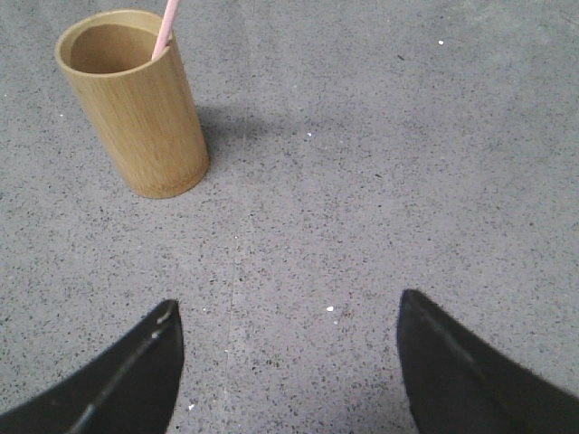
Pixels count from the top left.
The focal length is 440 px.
### Figure out the distance from the fingertips to the cup.
(1) 156 mm
(2) 232 mm
2

